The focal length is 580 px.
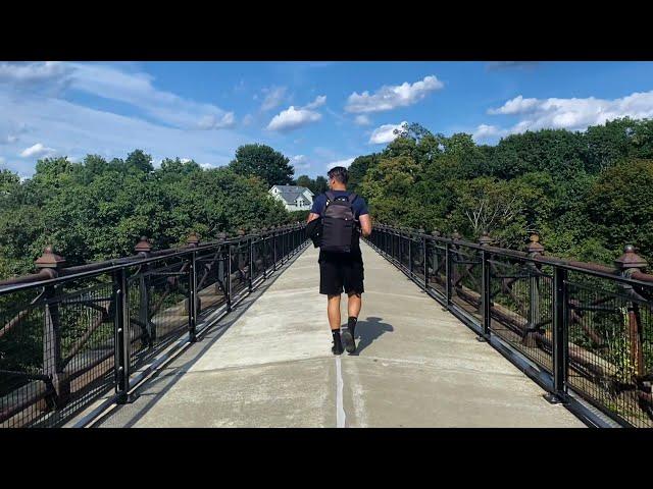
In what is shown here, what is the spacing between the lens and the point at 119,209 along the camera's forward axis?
115ft

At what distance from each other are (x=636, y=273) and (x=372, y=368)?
2.35 m

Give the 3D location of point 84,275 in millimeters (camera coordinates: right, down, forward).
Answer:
(-1742, 224, 4188)

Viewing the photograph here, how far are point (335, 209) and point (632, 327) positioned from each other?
2.70 m

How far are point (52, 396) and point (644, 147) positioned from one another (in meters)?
65.6

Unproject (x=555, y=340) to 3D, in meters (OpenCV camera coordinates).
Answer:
(1.80, 0.76, 4.57)

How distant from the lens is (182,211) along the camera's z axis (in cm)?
3794

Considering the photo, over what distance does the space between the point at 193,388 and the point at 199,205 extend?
37.5 meters

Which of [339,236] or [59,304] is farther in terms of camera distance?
[339,236]

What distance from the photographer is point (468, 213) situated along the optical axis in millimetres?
42844

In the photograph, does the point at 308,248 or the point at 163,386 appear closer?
the point at 163,386

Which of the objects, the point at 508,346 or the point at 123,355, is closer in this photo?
the point at 123,355

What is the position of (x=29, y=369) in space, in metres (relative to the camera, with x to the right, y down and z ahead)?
(-2.06, 0.87, 4.04)

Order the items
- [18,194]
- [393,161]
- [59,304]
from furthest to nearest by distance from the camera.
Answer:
[393,161], [18,194], [59,304]

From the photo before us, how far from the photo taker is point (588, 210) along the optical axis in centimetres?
4431

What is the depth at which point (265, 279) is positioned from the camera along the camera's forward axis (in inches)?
542

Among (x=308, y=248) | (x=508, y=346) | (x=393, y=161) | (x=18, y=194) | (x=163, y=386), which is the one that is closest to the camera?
(x=163, y=386)

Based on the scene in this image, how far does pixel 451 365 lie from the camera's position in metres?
5.62

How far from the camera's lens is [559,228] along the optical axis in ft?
147

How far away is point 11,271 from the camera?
29.9 meters

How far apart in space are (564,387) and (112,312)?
3569 millimetres

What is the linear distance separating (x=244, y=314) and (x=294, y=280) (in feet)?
14.2

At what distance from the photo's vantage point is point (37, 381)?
13.3 feet
